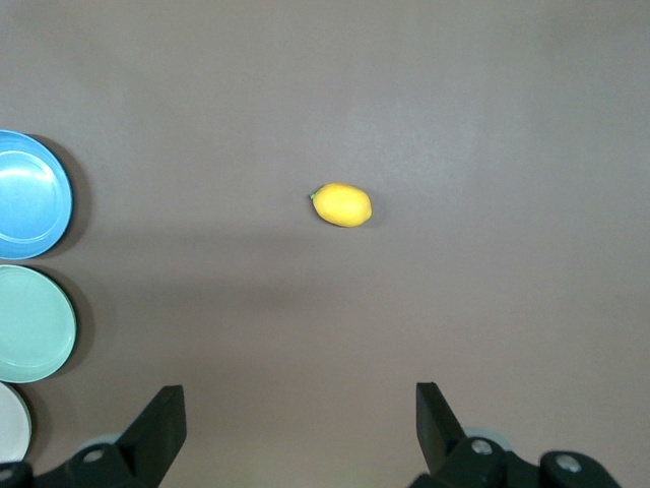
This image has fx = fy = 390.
how far left-right is the lemon at pixel [341, 203] relative to the hand
No need to be exact.

right by 4 centimetres

Distance from the jaw tips to the lemon at pixel [341, 203] along the approach axis? No need to be exact.

about 41 centimetres

How much do I need to move up or down, in my own frame, to center the gripper on the lemon at pixel [341, 203]? No need to be exact.

up by 7 centimetres

